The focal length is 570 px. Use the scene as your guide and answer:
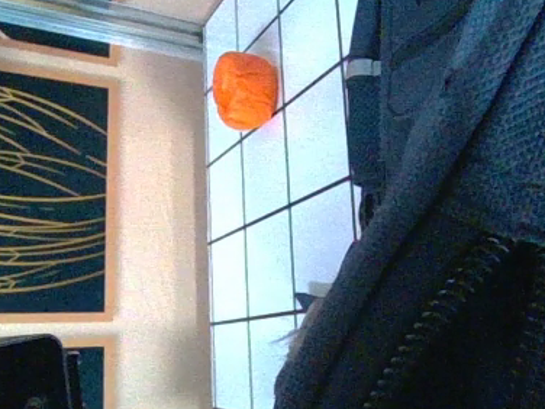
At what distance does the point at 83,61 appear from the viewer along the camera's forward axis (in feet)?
2.60

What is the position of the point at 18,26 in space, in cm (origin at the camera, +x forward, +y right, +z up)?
(76.0, -33.1, 23.0)

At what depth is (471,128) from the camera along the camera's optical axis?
0.224ft

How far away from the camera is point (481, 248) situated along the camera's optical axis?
2.70 inches

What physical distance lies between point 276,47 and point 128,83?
30.2 cm

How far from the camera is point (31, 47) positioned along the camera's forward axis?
2.501 ft

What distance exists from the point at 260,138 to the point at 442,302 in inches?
21.72

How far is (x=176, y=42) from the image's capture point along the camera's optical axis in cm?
84.6

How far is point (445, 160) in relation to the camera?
0.07m

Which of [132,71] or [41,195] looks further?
[132,71]

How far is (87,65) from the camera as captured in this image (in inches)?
31.28

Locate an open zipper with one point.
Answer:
(442, 318)

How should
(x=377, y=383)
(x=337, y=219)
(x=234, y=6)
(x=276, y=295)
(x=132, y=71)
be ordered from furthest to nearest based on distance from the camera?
1. (x=132, y=71)
2. (x=234, y=6)
3. (x=276, y=295)
4. (x=337, y=219)
5. (x=377, y=383)

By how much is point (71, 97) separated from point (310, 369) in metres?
0.77

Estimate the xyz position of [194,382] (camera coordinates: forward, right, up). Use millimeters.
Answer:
(755, -104, -238)

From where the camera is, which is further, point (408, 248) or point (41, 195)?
point (41, 195)

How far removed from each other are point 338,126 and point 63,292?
1.396 feet

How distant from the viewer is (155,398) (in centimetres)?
72.6
